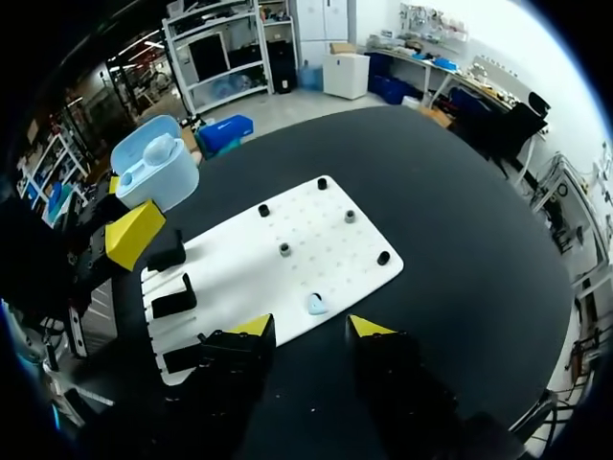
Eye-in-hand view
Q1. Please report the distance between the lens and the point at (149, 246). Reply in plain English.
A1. The point at (149, 246) has a depth from the camera of 237 millimeters.

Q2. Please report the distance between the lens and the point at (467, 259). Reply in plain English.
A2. As far as I can tell, the point at (467, 259) is 198 millimeters from the camera.

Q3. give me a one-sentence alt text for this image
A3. Fisheye view of a robot workspace with yellow-tipped grippers around a dark table in a cluttered lab.

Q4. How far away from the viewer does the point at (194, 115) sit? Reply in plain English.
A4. Seen from the camera, the point at (194, 115) lies at a depth of 1139 millimeters.

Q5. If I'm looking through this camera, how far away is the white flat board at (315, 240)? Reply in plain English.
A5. Looking through the camera, the white flat board at (315, 240) is about 215 millimeters away.

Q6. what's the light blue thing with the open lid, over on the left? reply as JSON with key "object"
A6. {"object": "earbud case"}

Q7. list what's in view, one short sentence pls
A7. There's a white board with pegs, a light blue case, yellow gripper tips, a dark table, metal shelves, a workbench and a black chair.

